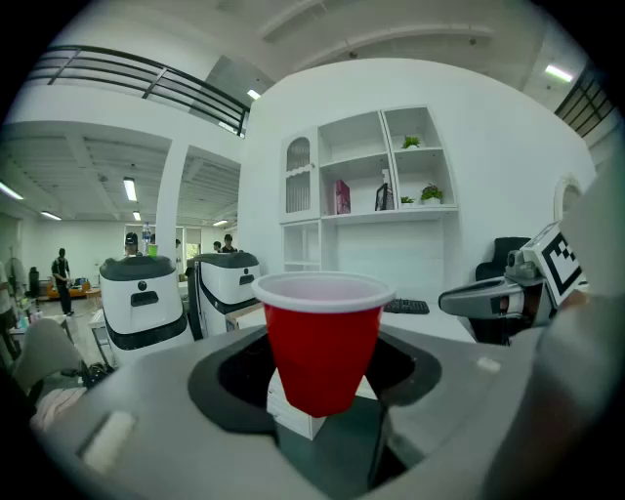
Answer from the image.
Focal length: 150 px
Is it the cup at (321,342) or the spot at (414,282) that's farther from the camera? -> The spot at (414,282).
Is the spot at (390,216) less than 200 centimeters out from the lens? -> Yes.
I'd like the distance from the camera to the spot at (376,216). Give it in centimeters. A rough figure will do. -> 71 centimeters.
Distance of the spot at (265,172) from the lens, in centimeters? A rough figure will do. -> 149 centimeters.
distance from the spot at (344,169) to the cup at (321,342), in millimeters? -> 938 millimeters.
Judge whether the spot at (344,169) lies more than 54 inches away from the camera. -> No.
